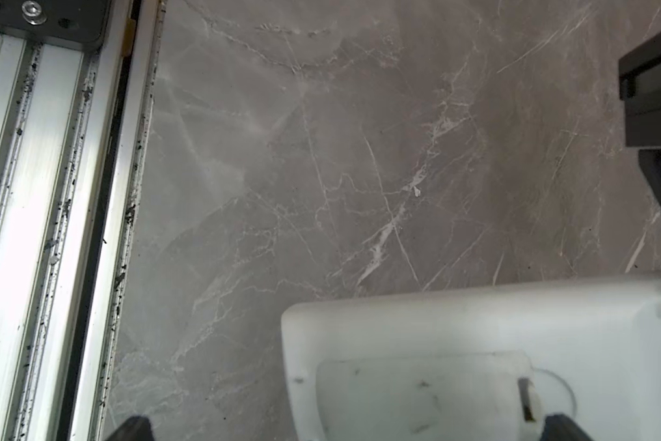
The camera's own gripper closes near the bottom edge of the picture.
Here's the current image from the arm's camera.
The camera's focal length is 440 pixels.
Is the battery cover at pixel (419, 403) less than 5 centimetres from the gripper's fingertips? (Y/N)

Y

